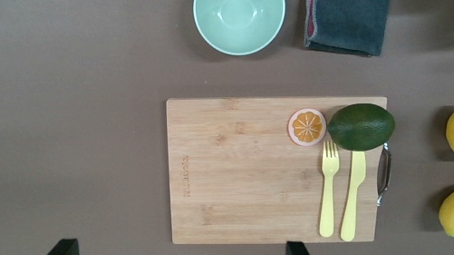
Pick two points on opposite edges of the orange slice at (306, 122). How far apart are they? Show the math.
Physical span ≈ 5.7 cm
Opposite edges: (306, 108), (306, 145)
Apparent span = 145 - 108 = 37 px
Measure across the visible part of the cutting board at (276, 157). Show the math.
Physical span ≈ 23.6 cm
Opposite edges: (276, 98), (278, 242)
Apparent span = √((278 - 276)² + (242 - 98)²) = 144 px
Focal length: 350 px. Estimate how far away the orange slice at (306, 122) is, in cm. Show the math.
Depth = focal length × physical span / apparent span = 350 × 5.7 / 37 = 53.9 cm
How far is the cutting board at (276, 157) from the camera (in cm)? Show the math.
Depth = focal length × physical span / apparent span = 350 × 23.6 / 144 = 57.4 cm
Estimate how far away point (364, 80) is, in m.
0.526
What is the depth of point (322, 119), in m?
0.523
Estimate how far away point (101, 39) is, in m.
0.521
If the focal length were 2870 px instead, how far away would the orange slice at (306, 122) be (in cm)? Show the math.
Depth = focal length × physical span / apparent span = 2870 × 5.7 / 37 = 442.1 cm
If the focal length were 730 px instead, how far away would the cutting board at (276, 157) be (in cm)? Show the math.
Depth = focal length × physical span / apparent span = 730 × 23.6 / 144 = 119.6 cm
